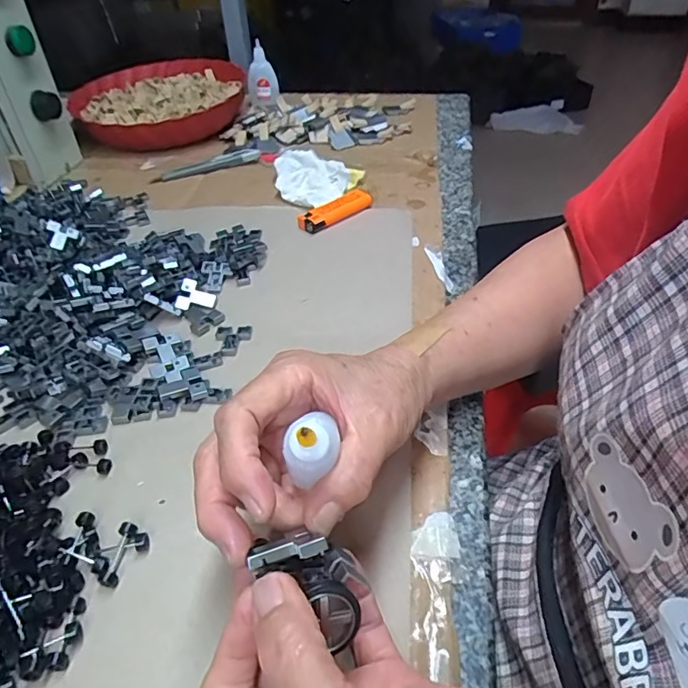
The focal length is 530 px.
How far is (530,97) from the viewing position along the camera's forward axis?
2510 millimetres

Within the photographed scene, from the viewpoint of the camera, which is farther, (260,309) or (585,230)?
(260,309)

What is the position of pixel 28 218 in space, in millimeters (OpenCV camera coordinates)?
(-285, -113, 476)

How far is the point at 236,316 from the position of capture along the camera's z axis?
41.9 centimetres

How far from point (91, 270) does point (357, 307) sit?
222 mm

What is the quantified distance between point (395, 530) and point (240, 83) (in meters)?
0.693

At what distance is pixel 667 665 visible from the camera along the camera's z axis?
0.602 feet

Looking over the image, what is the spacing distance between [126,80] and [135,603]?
75.1 centimetres

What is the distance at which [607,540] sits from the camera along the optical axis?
215 mm

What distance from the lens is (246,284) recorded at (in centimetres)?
45.5

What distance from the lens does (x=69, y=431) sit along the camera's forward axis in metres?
0.334

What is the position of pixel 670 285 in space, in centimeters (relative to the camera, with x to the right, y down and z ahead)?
(13.5, -2.4, 21.7)

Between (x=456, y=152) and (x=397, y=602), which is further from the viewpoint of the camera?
(x=456, y=152)

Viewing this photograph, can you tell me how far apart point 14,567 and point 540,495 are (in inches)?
11.88

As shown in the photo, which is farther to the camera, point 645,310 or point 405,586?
point 405,586

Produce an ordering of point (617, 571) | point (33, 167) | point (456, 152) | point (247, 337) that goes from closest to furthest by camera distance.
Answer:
1. point (617, 571)
2. point (247, 337)
3. point (33, 167)
4. point (456, 152)

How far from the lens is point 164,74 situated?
79.9 centimetres

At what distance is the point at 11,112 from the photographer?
0.566 meters

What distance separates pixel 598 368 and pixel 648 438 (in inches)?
2.27

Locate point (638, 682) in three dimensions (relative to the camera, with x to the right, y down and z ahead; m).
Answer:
(0.104, 0.120, 0.186)

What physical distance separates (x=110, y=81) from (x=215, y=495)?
74.9 cm

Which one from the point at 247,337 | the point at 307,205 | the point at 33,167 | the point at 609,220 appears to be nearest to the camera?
the point at 609,220

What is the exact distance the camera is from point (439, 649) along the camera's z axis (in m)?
0.240
